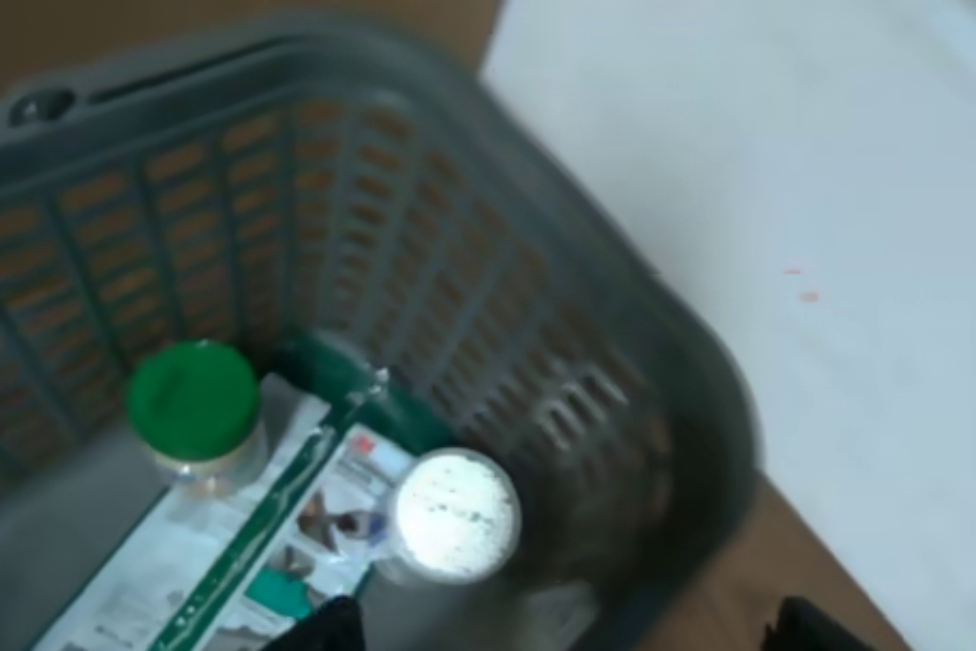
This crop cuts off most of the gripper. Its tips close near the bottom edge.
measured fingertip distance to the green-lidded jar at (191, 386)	36 cm
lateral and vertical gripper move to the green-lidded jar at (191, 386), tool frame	21 cm to the left; 10 cm down
